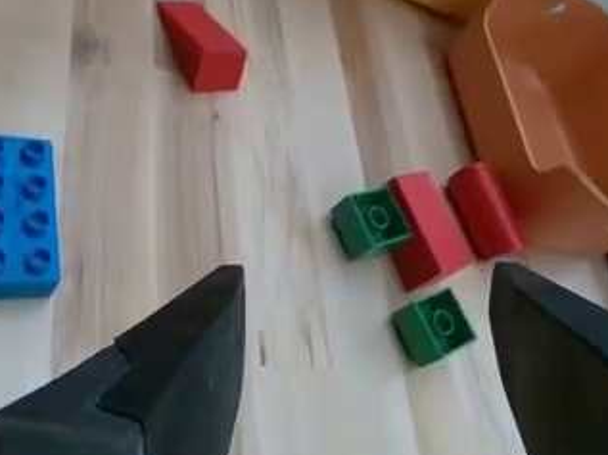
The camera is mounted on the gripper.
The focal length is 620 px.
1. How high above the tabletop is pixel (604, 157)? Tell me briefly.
It's 1.2 in up.
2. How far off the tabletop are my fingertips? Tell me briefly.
The drop is 6.9 in.
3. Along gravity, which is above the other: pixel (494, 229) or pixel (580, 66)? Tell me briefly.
It's pixel (580, 66).
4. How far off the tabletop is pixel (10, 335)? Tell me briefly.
It's 0.0 in up.
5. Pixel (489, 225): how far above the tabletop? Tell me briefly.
Its height is 0.7 in.
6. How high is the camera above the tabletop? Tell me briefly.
The camera is at 10.1 in.
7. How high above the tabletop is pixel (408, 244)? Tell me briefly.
It's 0.6 in up.
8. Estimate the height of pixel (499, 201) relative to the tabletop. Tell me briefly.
Its height is 1.1 in.
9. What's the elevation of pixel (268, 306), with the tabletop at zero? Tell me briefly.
It's 0.0 in up.
